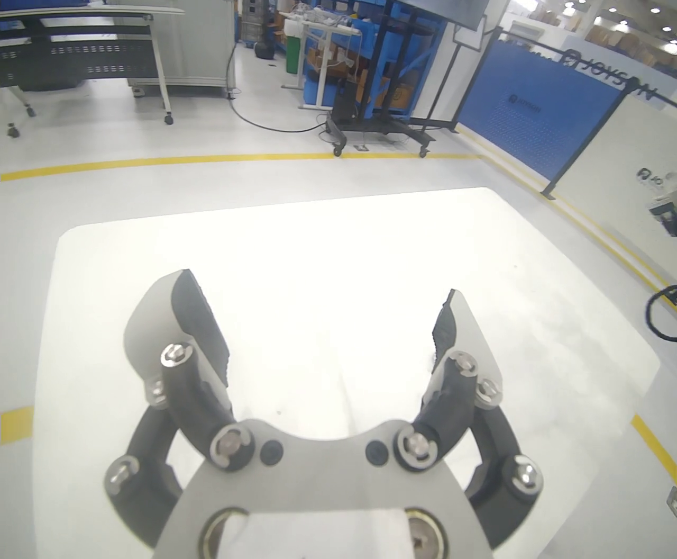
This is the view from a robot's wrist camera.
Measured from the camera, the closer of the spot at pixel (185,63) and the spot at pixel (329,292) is the spot at pixel (329,292).
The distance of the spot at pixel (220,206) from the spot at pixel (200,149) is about 2.5 feet.
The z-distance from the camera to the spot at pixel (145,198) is 4.9 feet.
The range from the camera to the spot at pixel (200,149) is 6.4 feet.
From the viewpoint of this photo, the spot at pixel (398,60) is 6.9 feet away.
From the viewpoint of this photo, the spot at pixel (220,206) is 5.2 feet away.
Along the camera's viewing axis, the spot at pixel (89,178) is 4.9 feet out.
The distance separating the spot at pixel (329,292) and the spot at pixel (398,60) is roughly 8.6 feet.
